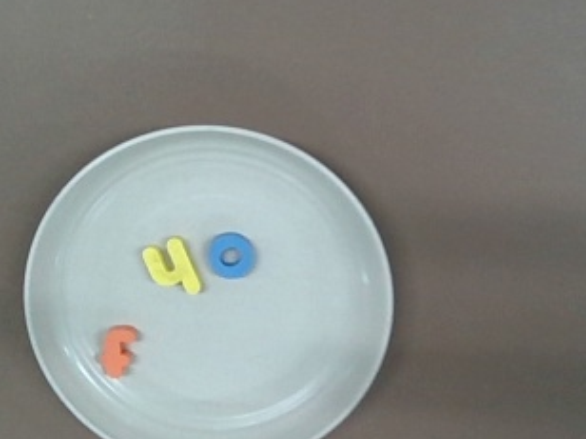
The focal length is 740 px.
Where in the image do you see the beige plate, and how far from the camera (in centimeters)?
(284,367), 42.7 centimeters

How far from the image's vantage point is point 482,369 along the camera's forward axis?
1.425 ft

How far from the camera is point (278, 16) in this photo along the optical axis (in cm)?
39.2

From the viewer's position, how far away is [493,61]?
397 millimetres

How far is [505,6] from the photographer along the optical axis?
39.1cm

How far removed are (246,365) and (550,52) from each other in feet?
0.799

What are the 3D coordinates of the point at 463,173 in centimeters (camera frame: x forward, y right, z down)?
(40.9, 9.5, -2.5)

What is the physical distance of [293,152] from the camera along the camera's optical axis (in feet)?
1.245

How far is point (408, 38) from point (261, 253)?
0.461 feet

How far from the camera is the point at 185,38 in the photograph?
0.395 m

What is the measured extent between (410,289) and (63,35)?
0.233m

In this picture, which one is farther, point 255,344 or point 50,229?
point 255,344

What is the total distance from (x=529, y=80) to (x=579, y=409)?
0.665 ft

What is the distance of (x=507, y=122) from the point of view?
40.4cm

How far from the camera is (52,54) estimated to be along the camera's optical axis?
0.397 m

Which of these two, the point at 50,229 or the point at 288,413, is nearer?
the point at 50,229

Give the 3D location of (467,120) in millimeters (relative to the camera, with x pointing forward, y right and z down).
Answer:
(403, 95, -54)
